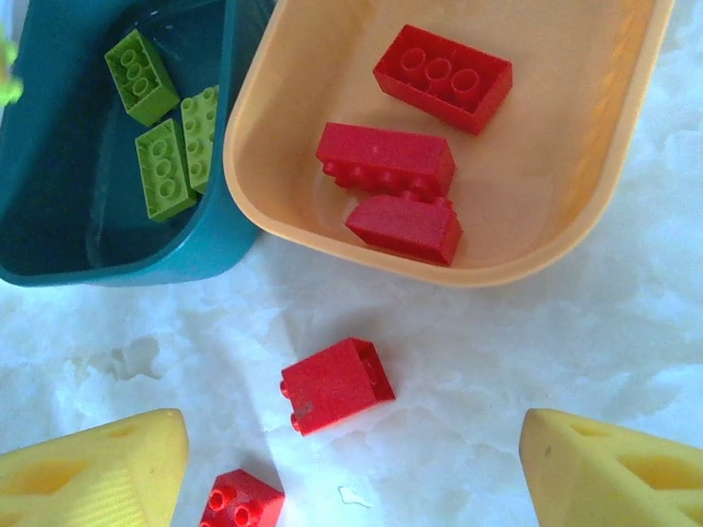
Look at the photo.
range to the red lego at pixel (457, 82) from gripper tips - 0.182 metres
